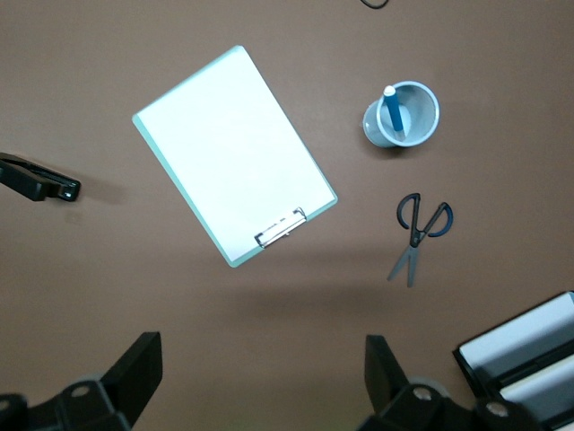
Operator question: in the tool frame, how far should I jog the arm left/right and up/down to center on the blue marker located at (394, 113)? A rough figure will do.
Go 0.17 m to the right and 0.17 m up.

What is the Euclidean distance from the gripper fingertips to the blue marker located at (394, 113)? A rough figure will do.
I'd put it at 0.44 m.

